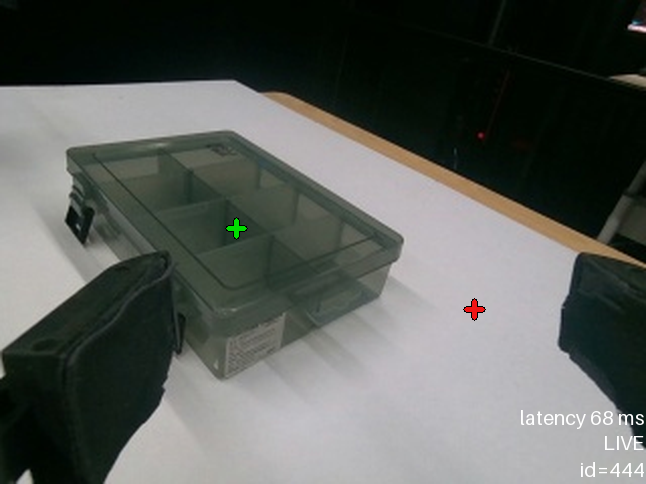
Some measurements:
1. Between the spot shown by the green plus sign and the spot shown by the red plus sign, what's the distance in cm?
17.0
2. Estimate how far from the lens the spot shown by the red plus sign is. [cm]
30.0
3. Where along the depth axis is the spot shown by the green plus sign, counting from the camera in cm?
28.6
